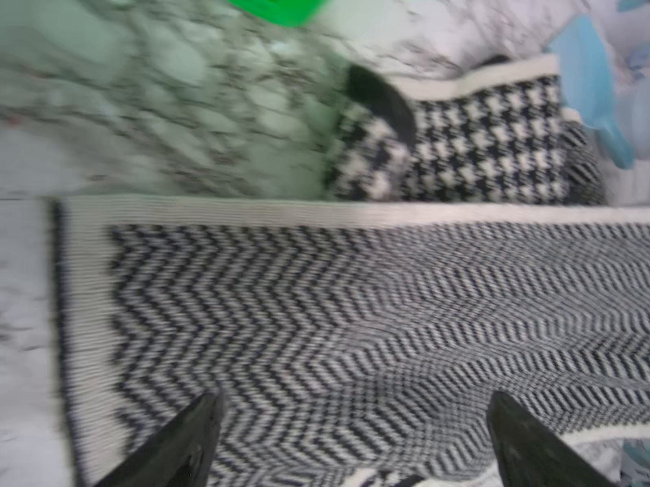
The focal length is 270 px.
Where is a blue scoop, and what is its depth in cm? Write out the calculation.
Position in the image: (587, 78)
Edges: (566, 24), (615, 164)
Span in the image = sqrt((615 - 566)^2 + (164 - 24)^2) = 148 px
Real span ≈ 19.9 cm
Depth = focal length * real span / span in the image = 270 * 19.9 / 148 = 36.3 cm
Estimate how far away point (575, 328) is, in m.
0.218
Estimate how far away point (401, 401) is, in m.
0.185
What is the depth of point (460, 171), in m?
0.218
